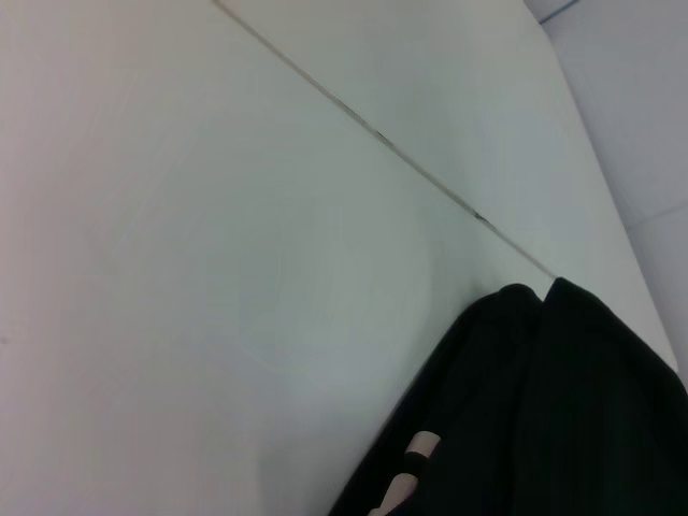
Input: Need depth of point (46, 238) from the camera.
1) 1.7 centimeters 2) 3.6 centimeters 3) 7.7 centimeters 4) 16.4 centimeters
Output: 4
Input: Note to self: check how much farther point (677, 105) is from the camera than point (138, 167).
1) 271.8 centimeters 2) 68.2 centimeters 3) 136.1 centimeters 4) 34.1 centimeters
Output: 2
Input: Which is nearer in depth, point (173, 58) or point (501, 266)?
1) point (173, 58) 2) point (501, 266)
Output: 1
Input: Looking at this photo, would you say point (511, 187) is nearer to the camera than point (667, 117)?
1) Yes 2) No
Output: 1
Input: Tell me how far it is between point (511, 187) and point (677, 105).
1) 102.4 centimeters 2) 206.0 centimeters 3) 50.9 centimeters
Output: 3
